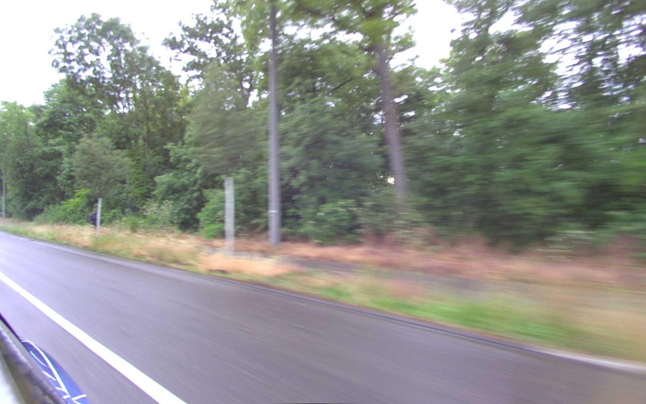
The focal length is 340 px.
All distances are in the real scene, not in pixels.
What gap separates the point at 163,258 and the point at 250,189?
8.00 m

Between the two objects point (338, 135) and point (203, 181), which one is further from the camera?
point (203, 181)

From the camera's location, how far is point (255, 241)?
54.1 ft

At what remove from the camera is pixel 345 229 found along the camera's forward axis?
1331 centimetres

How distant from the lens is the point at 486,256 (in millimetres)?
9820

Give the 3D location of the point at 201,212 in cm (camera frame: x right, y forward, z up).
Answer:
(-806, 2316, -77)

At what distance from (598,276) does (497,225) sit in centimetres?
447

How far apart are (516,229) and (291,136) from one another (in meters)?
9.71

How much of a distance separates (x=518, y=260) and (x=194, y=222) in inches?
763

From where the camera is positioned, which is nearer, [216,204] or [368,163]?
[368,163]

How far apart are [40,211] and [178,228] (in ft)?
124

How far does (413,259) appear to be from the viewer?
9.52m

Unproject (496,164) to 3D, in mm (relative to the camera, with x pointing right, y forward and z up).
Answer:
(6328, 11914, 1245)

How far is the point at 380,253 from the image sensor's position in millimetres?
11317

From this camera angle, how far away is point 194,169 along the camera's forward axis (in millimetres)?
23286

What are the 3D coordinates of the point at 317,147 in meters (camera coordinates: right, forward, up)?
(-0.01, 15.34, 2.36)

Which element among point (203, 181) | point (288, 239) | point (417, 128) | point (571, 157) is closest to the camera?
point (571, 157)

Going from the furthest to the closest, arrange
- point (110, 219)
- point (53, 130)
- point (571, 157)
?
point (53, 130), point (110, 219), point (571, 157)

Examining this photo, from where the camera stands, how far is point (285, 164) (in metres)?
15.8

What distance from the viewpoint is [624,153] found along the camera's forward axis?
8403mm

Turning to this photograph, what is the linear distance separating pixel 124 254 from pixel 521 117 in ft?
43.4

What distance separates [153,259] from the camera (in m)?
10.4

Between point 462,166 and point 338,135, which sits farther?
point 338,135
